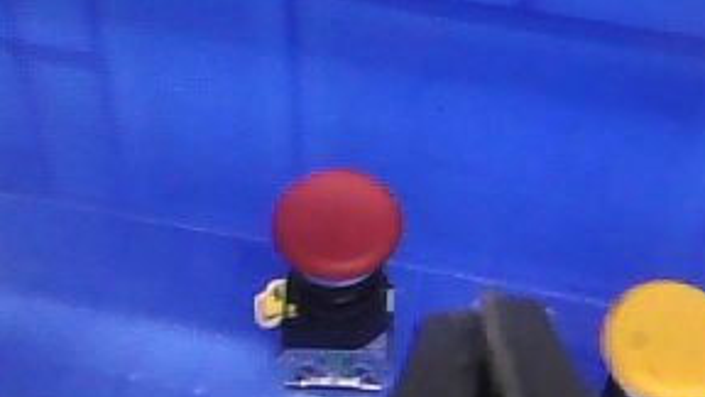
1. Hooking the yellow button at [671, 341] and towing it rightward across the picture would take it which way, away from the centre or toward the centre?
Away from the centre
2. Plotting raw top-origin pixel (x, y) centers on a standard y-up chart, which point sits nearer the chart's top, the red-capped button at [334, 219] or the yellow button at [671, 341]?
The yellow button
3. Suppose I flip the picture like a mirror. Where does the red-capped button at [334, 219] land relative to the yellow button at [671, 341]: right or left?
Right
